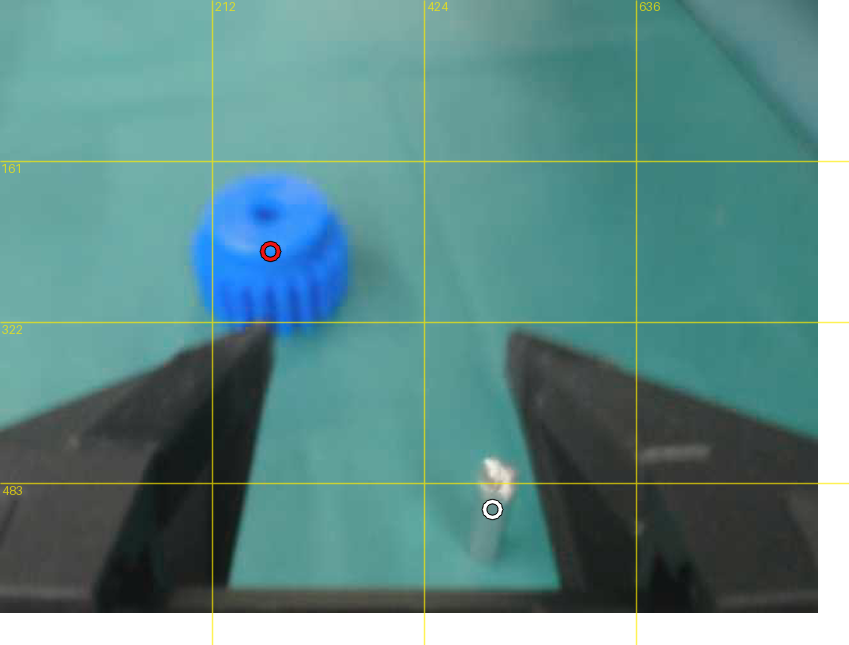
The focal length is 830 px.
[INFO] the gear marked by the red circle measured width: 64 mm
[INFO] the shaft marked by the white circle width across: 10 mm
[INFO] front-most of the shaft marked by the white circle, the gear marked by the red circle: The shaft
